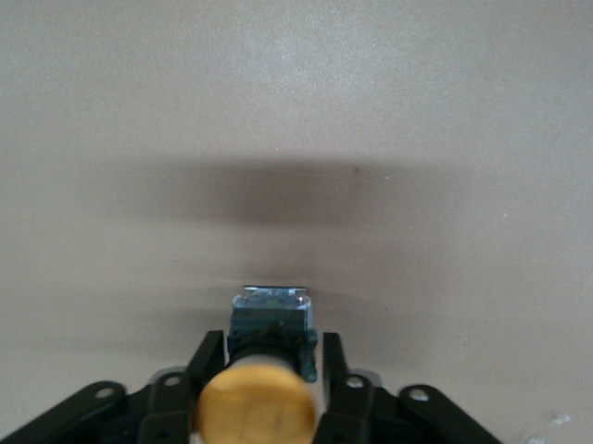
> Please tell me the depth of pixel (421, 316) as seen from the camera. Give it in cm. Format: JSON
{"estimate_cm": 18.2}
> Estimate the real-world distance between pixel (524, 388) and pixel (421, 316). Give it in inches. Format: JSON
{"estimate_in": 2.9}
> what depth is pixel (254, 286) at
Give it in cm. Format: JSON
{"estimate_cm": 18.0}
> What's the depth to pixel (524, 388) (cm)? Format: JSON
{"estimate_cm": 19.0}
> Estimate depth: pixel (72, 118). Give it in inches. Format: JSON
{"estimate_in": 6.5}
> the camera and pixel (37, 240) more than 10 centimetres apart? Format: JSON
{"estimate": true}
